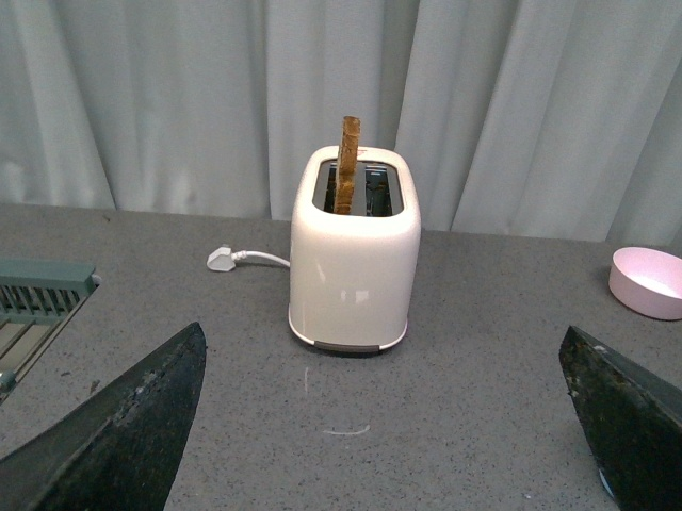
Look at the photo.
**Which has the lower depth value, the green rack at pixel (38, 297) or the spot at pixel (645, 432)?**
The spot at pixel (645, 432)

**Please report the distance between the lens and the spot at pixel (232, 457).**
36.9 cm

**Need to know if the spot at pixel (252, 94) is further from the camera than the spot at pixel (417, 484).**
Yes

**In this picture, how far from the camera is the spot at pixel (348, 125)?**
41.0 cm

